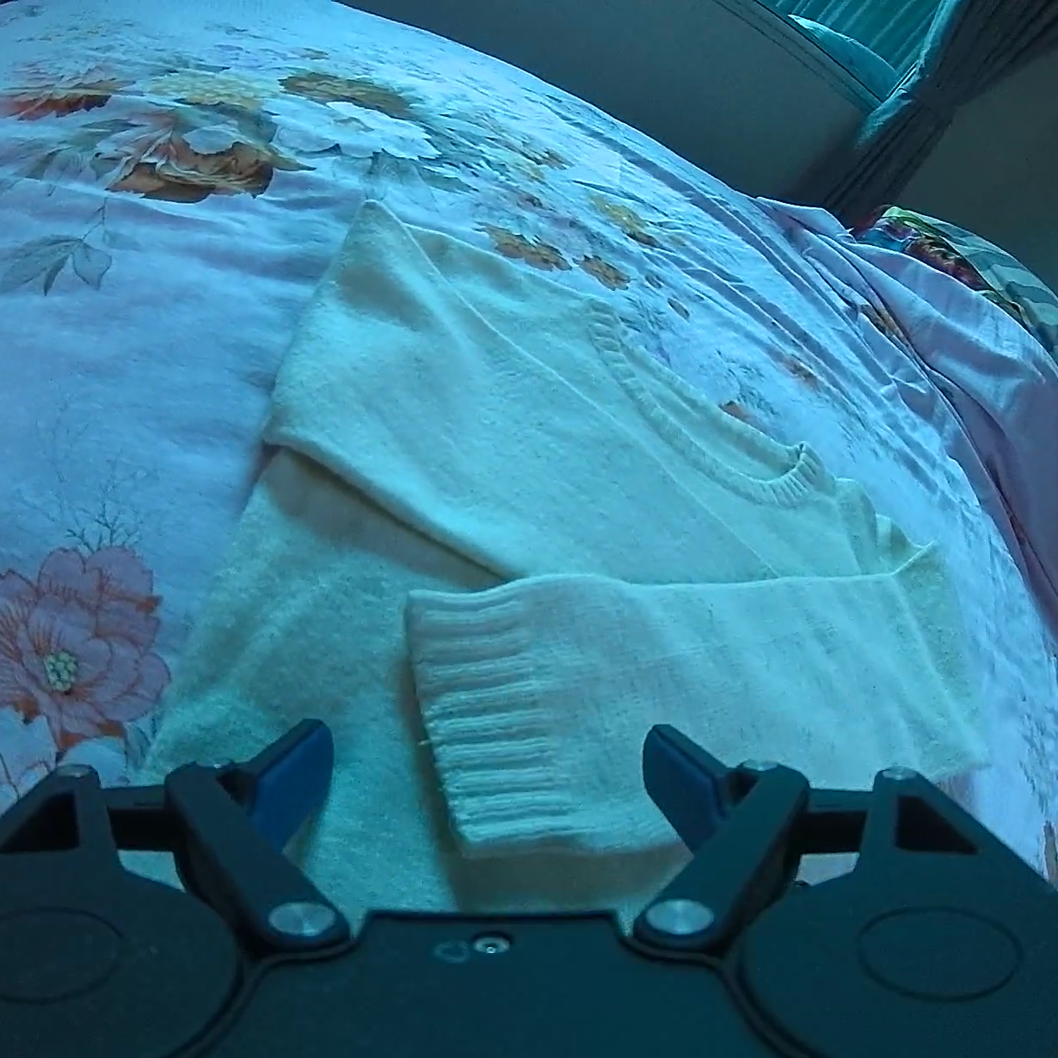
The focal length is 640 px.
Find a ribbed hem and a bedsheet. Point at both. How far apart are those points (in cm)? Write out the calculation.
Ribbed hem: at (473, 669), depth ≈ 17.8 cm
Bedsheet: at (86, 215), depth ≈ 21.8 cm
Gap across the image ≈ 27.0 cm
Depth gap = 21.8 − 17.8 = 4.0 cm
Straight-line distance = √(gap across the image² + depth gap²) = √(27.0² + 4.0²) = 27.3 cm
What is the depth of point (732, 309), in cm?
48.2
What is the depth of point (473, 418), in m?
0.24
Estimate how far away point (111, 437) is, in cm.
17.4
